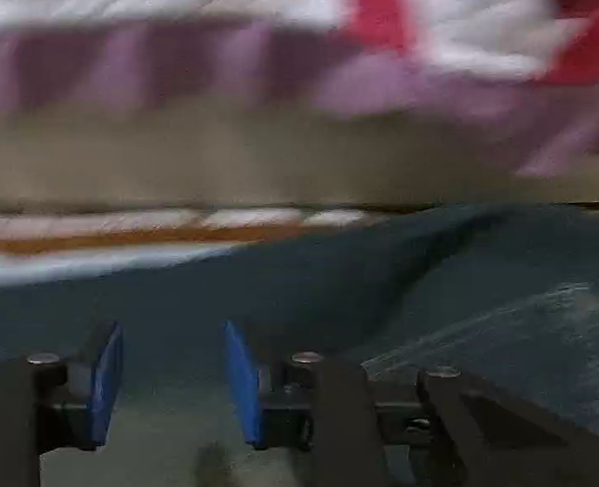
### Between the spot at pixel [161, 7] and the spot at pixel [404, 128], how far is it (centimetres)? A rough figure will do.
13 cm

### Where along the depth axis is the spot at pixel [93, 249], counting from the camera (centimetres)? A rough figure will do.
31 cm

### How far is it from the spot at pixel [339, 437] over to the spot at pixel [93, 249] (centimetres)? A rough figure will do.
26 cm

